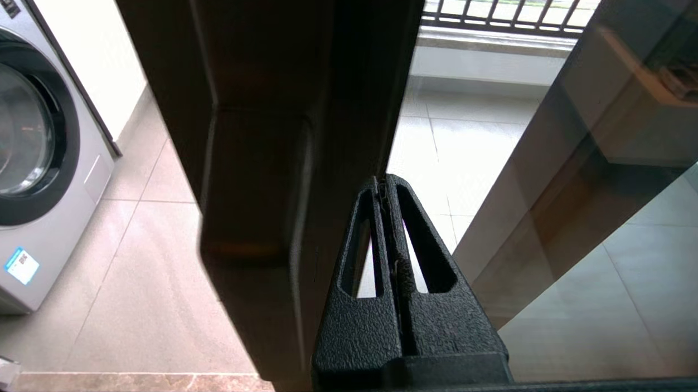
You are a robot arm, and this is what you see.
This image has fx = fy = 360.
Based on this photo, what's the distance between the spot at (177, 299) and the spot at (531, 23)? Answer in mm. Answer in a sentence. I'd say 2081 millimetres.
How far back from the lens is the spot at (70, 354)? Answer in mm. Tell me briefly. Estimated at 1013 millimetres.
Compute the norm of the vector from the spot at (448, 231) to the spot at (70, 354). Answer in mm. Tell me briefly. Close to 1294 millimetres.
Guess how far the spot at (151, 297) is from the lens. Answer in mm. Tell me briefly. Depth: 1141 millimetres.
depth from camera for the spot at (531, 23)
Answer in mm. Tell me briefly. Looks like 1851 millimetres.
What's the distance to the spot at (190, 351) from the camera position? Answer in mm. Answer in a sentence. The camera is 1061 millimetres from the spot at (190, 351).
